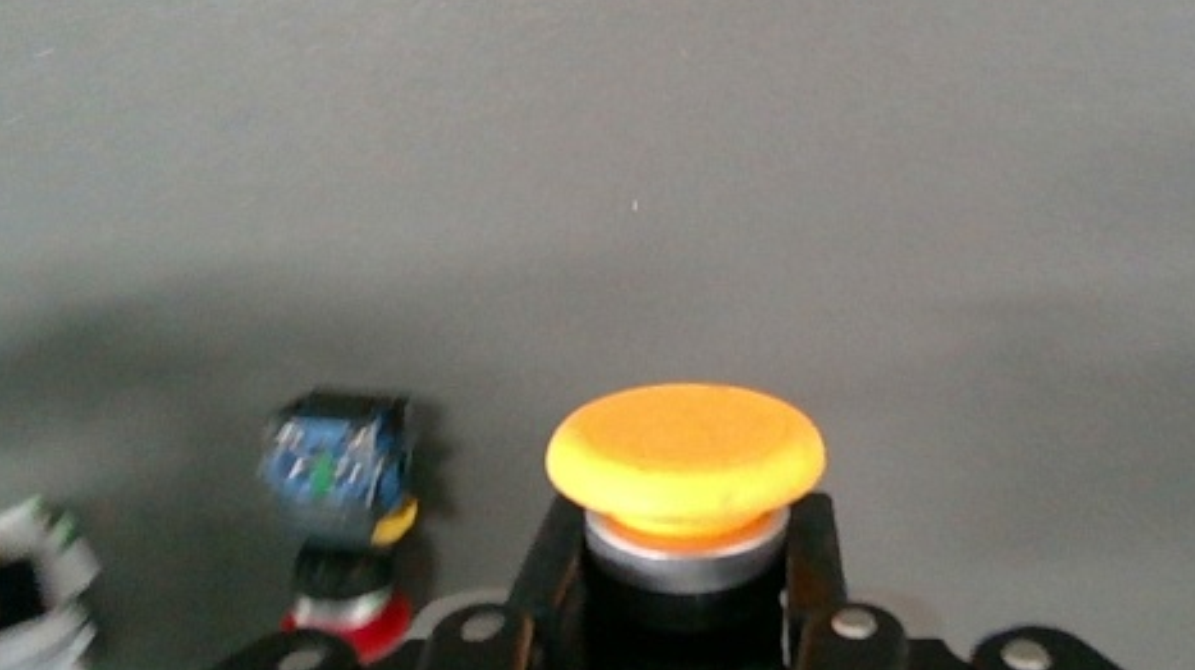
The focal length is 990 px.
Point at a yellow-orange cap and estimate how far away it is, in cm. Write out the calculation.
Position in the image: (687, 461)
Edge pixels: (546, 465), (822, 465)
Apparent size = 822 − 546 = 276 px
Actual size ≈ 4.0 cm
Depth = focal length × actual size ÷ apparent size = 990 × 4.0 ÷ 276 = 14.3 cm
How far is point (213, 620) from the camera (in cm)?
33.9
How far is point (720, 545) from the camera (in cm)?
13.6
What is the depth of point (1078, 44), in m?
0.279
